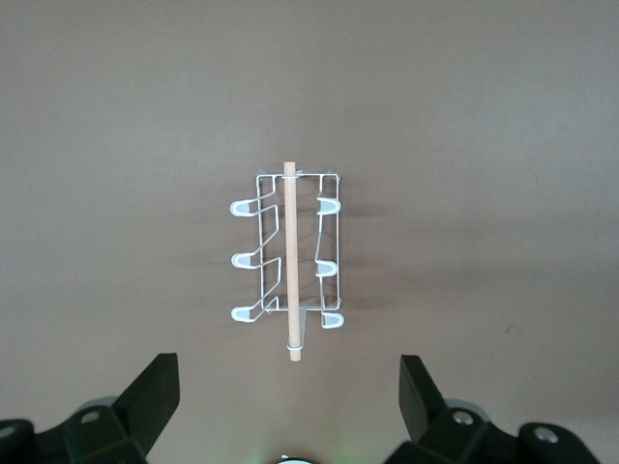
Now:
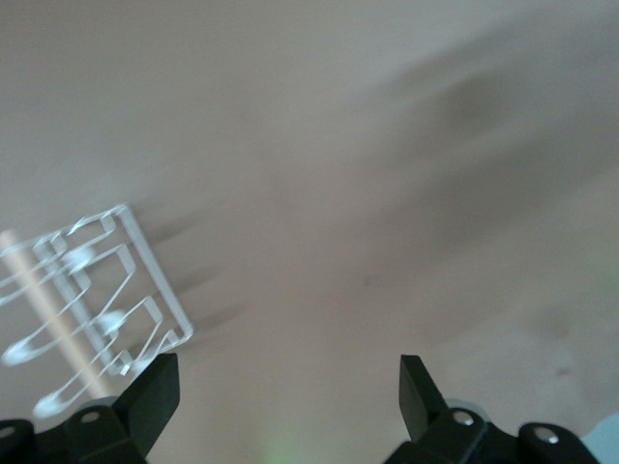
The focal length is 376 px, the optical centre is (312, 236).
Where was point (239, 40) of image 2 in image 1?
[497, 74]
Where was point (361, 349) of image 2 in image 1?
[474, 387]
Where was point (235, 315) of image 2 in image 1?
[381, 307]
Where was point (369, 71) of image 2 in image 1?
[599, 142]
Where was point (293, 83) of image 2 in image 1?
[526, 128]
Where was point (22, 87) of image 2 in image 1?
[306, 49]
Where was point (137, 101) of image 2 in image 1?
[389, 93]
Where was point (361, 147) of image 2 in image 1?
[559, 206]
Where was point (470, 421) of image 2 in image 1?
on the gripper
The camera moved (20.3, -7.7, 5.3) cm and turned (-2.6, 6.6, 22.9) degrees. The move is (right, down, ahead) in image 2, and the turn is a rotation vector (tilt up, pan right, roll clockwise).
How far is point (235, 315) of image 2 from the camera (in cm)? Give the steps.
Match in image 1: (381, 307)
Lens distortion: small
Corrected for the turn = (381, 307) rotated by (2.6, -6.6, -22.9) degrees = (356, 266)
Shift in x = 356 - 235 = 121 px
Pixels from centre = 356 - 312 = 44 px
Depth = (focal length · move right - pixels from centre · move ahead) / shift = (376 · 20.3 - 44 · 5.3) / 121 = (7632.8 - 233.2) / 121 = 7399.6 / 121 = 61.2 cm
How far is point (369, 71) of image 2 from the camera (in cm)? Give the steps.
Match in image 1: (599, 142)
Lens distortion: small
Corrected for the turn = (599, 142) rotated by (2.6, -6.6, -22.9) degrees = (484, 40)
Shift in x = 484 - 369 = 115 px
Pixels from centre = 484 - 312 = 172 px
Depth = (focal length · move right - pixels from centre · move ahead) / shift = (376 · 20.3 - 172 · 5.3) / 115 = (7632.8 - 911.6) / 115 = 6721.2 / 115 = 58.4 cm
